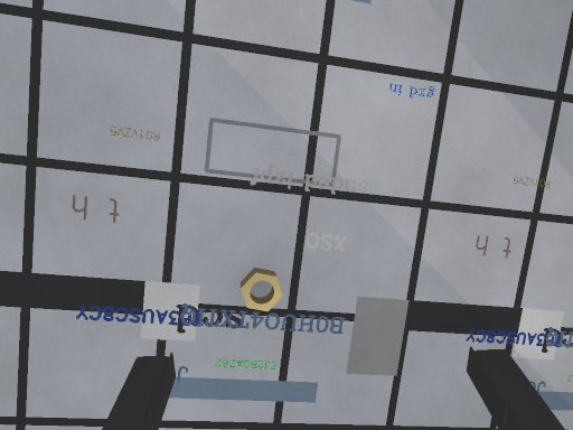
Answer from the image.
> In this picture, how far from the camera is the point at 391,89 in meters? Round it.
0.19 m
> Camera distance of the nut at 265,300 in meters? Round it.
0.19 m
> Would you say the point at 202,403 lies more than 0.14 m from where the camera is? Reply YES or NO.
YES
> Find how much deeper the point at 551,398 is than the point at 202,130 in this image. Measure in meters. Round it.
0.05 m
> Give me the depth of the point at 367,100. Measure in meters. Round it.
0.19 m
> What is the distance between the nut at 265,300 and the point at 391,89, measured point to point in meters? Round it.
0.11 m
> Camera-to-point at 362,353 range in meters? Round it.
0.21 m
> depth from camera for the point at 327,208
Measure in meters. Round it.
0.20 m
